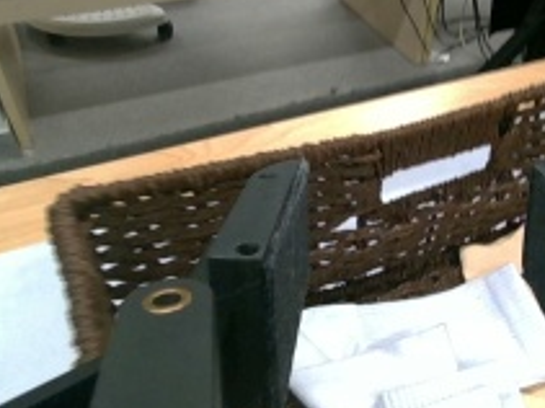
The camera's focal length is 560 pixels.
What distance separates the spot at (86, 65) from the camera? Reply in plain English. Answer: Looks like 1.83m.
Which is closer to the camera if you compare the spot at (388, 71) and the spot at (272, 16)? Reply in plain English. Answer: The closer one is the spot at (388, 71).
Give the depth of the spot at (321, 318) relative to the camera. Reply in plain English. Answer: Close to 0.31m.
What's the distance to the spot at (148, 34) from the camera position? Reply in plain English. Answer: Close to 1.98m.
